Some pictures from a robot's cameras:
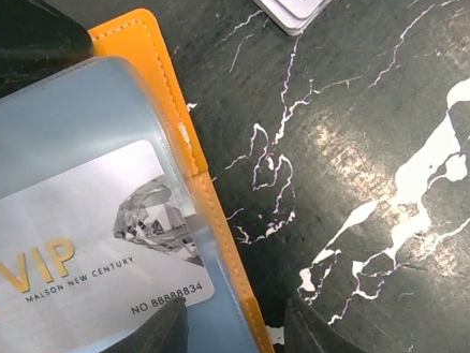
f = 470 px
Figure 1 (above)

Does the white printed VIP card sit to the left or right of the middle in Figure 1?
Left.

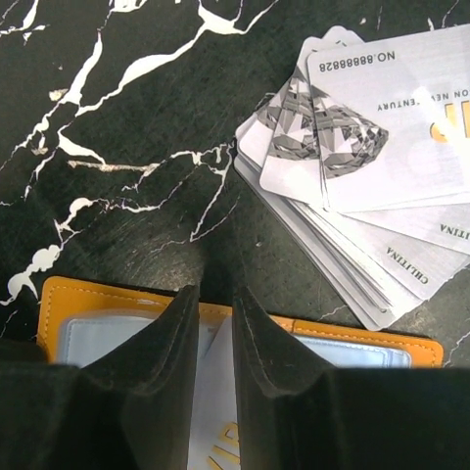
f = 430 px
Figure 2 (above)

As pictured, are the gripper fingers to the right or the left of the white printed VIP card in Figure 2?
Left.

